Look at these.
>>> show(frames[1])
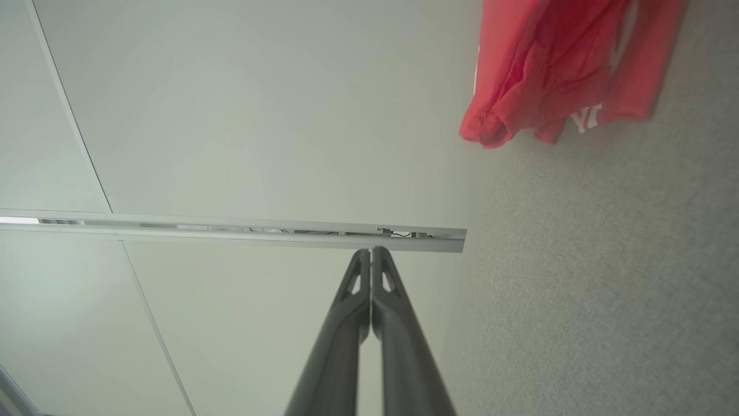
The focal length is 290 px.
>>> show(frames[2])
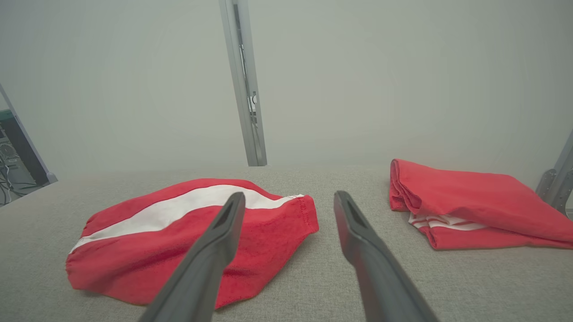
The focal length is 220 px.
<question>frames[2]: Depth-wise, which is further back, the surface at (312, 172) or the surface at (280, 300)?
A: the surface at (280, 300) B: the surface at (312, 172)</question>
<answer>B</answer>
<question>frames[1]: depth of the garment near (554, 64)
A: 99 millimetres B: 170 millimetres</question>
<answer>B</answer>
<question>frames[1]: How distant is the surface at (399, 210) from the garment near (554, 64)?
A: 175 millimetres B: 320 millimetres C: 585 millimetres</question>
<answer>C</answer>
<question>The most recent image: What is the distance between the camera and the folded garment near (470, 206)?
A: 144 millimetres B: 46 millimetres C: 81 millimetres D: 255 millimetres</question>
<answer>D</answer>
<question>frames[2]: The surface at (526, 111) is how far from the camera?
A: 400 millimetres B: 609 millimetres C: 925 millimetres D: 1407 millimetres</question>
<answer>B</answer>
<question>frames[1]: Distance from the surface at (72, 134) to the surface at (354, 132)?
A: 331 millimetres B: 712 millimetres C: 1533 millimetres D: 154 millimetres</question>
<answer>B</answer>
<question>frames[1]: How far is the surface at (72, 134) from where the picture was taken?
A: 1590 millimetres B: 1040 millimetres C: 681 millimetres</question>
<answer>C</answer>
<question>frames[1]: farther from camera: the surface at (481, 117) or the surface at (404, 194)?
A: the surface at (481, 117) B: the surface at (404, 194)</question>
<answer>B</answer>
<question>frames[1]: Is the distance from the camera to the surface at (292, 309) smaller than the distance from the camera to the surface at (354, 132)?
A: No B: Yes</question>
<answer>A</answer>
